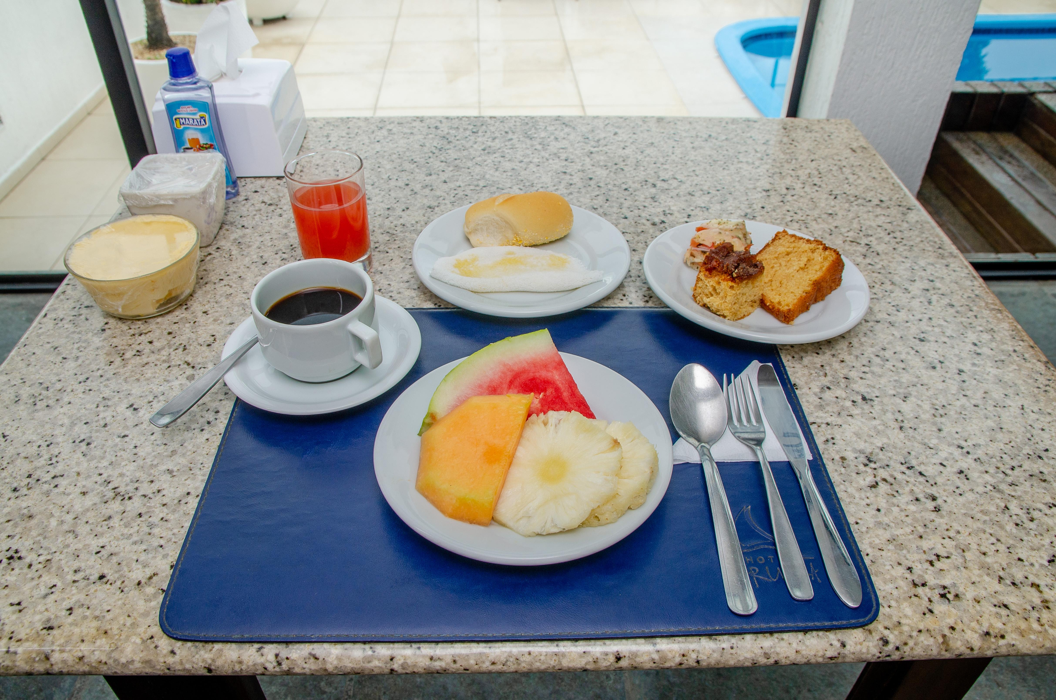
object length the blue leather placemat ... 37.8 centimetres.
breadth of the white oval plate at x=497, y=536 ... 17.3 centimetres.
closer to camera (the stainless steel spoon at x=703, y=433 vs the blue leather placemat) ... The blue leather placemat.
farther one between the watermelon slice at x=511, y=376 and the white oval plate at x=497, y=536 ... The watermelon slice.
